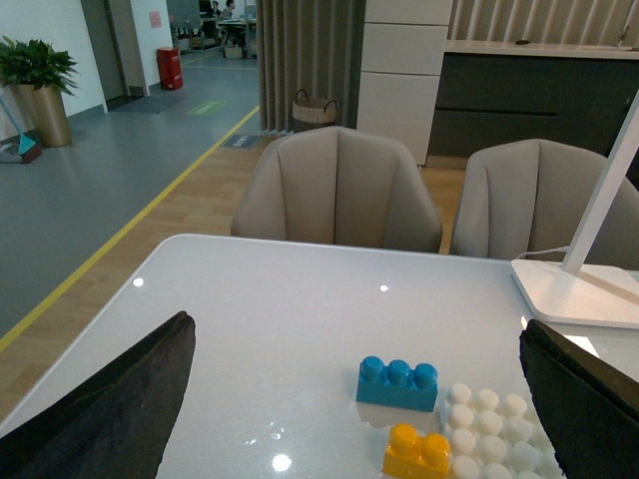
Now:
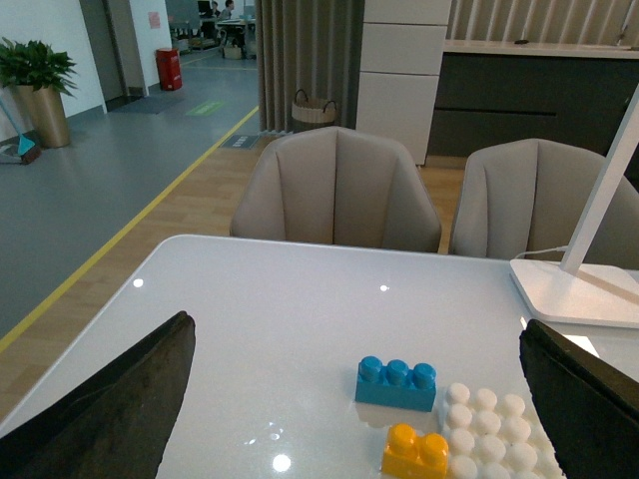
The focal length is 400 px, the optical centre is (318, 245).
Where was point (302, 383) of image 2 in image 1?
[303, 383]
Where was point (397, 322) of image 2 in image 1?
[399, 322]
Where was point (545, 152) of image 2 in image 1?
[547, 152]
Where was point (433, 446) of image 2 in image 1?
[435, 446]
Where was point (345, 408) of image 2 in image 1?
[347, 408]
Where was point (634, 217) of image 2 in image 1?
[635, 217]
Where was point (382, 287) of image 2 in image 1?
[383, 288]
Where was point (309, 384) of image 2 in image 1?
[310, 384]
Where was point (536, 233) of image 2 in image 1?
[537, 233]
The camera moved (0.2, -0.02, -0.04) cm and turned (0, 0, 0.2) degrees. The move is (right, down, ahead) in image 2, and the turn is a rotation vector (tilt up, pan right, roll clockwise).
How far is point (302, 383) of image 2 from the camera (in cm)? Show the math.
Match in image 1: (303, 383)
Lens distortion: small
With the camera's turn undone = (303, 383) rotated by (0, 0, -0.2) degrees = (303, 383)
Shift in x = 303 - 302 = 1 px, too small to triangulate
Estimated depth ~ 53.4 cm
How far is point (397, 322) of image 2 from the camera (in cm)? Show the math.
Match in image 1: (399, 322)
Lens distortion: small
With the camera's turn undone = (399, 322) rotated by (0, 0, -0.2) degrees = (399, 322)
Shift in x = 399 - 397 = 2 px, too small to triangulate
Estimated depth ~ 65.1 cm
